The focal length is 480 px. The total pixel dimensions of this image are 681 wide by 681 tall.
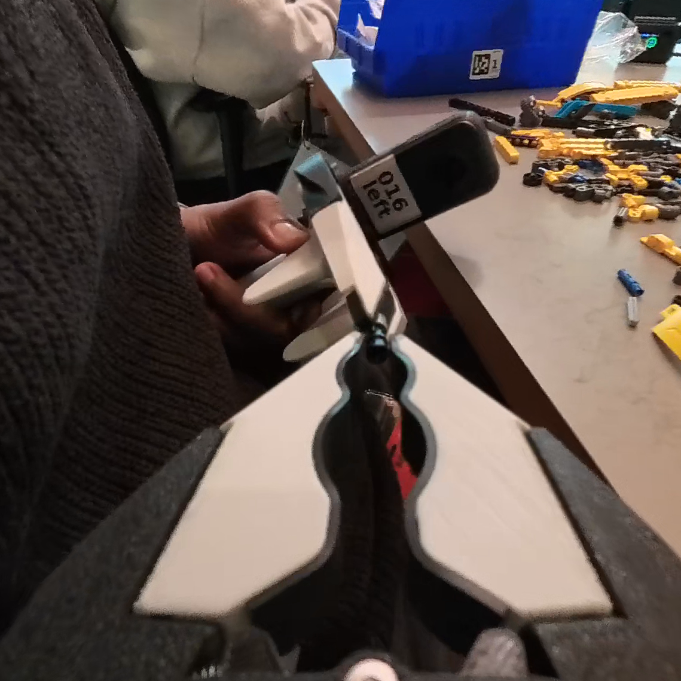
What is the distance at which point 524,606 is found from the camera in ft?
0.19

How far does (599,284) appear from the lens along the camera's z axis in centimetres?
26.7

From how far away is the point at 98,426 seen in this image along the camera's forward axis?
0.15 meters

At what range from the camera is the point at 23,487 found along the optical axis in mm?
102

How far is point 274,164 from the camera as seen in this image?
48.03 inches

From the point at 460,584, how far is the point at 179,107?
3.848 ft

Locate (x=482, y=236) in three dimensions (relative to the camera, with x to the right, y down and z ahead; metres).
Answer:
(0.097, -0.067, 0.322)

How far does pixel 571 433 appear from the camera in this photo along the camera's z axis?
0.18 metres

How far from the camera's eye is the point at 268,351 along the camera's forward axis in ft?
0.87

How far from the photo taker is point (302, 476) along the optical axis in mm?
84

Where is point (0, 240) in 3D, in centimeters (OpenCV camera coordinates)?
(-6.8, -1.9, 10.7)

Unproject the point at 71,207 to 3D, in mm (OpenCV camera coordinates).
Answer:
(-64, -31, 128)

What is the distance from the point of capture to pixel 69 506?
0.14m
